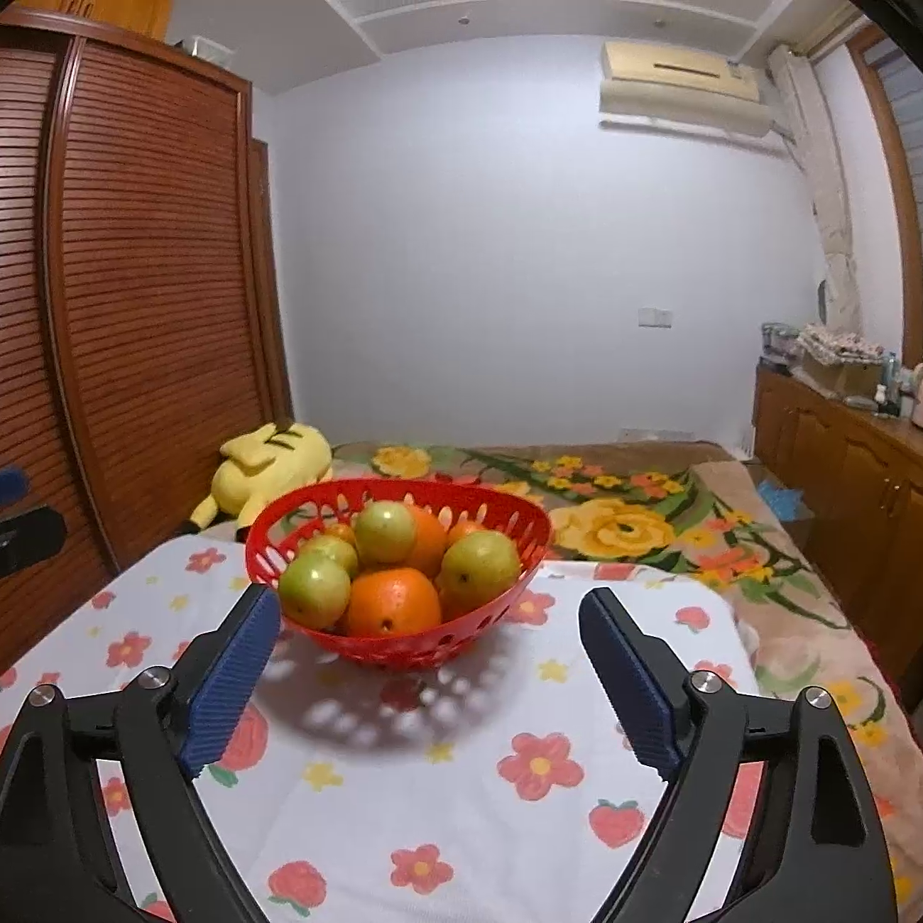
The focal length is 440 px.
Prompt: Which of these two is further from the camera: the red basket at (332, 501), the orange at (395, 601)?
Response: the red basket

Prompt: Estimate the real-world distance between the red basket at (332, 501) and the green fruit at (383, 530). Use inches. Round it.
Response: 5 inches

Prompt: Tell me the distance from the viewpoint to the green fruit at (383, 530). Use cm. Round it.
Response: 32 centimeters

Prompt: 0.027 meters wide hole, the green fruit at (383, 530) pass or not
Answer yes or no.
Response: no

